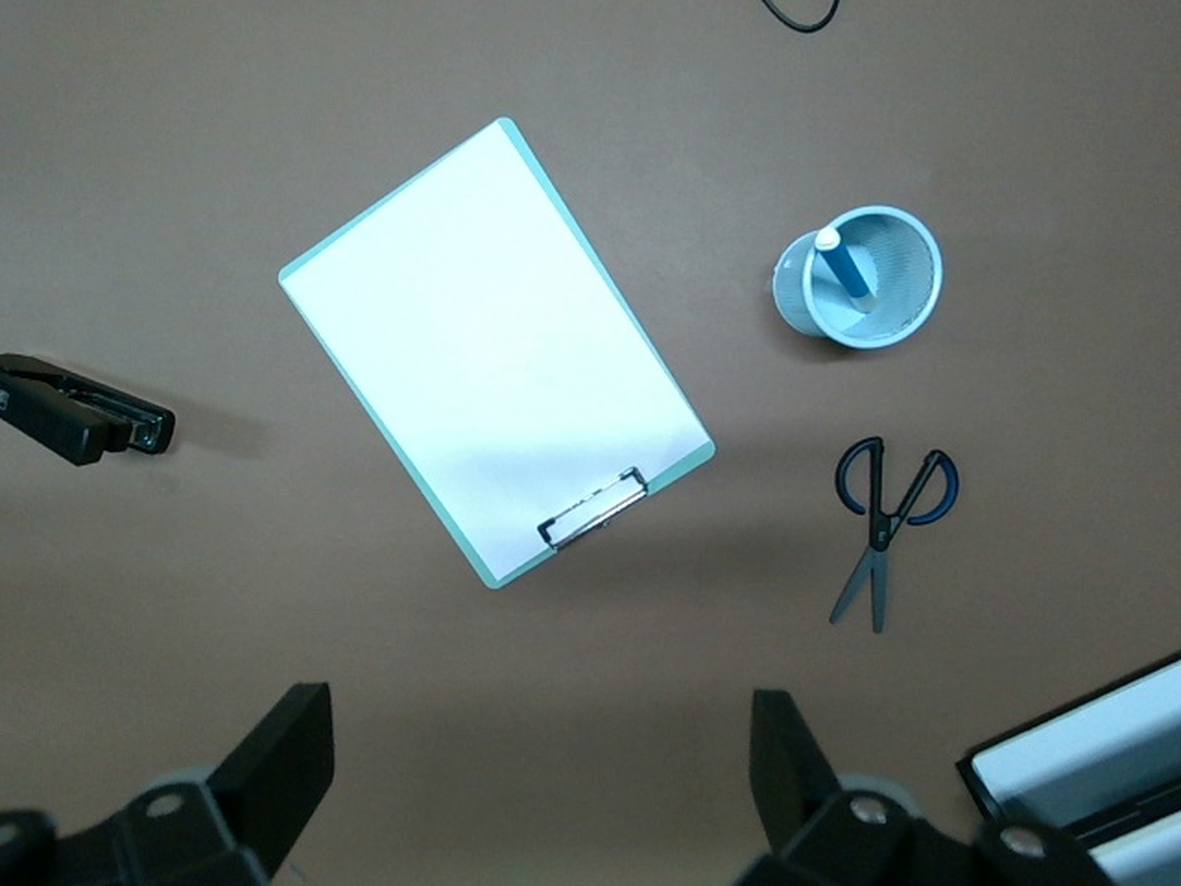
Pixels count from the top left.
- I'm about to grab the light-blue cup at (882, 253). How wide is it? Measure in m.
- 0.112 m
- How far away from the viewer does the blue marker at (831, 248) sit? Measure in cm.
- 43.8 cm
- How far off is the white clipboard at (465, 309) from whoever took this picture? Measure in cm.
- 56.2 cm
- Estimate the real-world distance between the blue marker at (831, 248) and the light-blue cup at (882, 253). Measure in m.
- 0.100 m
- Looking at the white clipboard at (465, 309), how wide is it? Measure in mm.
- 219 mm
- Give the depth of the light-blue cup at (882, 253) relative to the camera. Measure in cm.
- 51.4 cm
